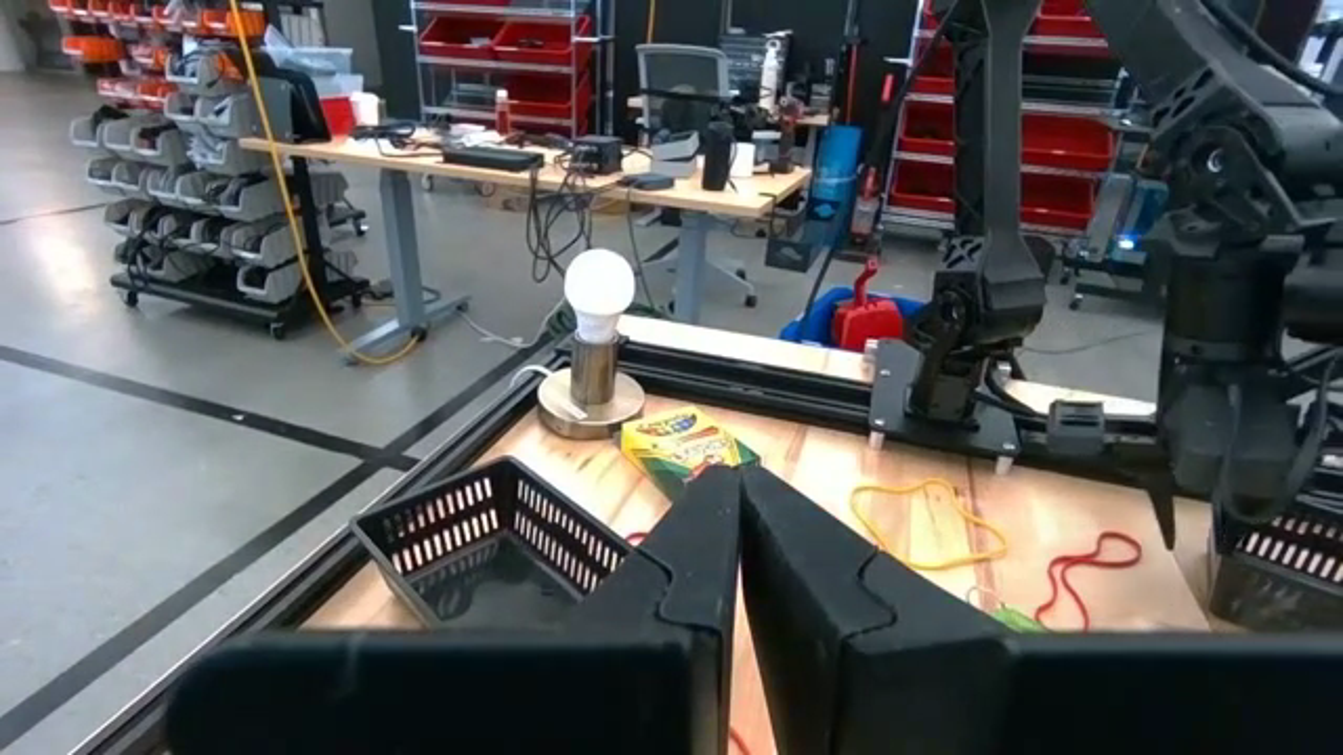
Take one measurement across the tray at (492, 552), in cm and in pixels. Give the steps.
True size ≈ 11.6 cm
Edges: (395, 593), (590, 516)
Apparent size = sqrt((590 - 395)^2 + (593 - 516)^2) = 210 px
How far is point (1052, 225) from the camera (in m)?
3.82
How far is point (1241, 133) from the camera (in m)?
0.35
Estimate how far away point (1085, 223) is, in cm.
374.1
